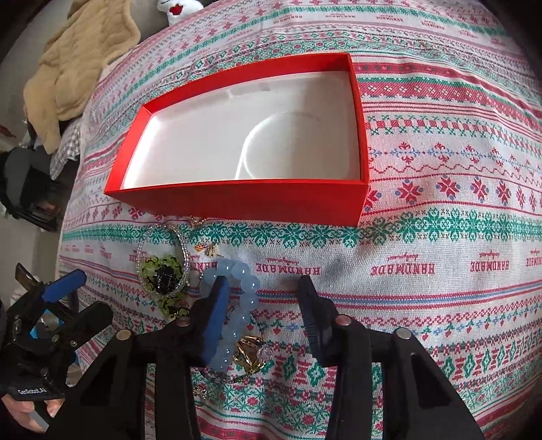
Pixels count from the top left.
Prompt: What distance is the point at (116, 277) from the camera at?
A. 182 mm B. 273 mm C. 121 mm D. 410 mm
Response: A. 182 mm

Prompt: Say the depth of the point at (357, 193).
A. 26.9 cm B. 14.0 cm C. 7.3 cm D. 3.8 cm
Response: C. 7.3 cm

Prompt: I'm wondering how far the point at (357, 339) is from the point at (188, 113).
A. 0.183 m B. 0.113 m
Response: A. 0.183 m

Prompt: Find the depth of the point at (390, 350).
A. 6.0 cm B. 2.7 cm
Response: A. 6.0 cm

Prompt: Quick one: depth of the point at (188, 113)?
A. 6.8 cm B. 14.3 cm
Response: B. 14.3 cm

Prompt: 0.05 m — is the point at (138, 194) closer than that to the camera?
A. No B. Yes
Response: A. No

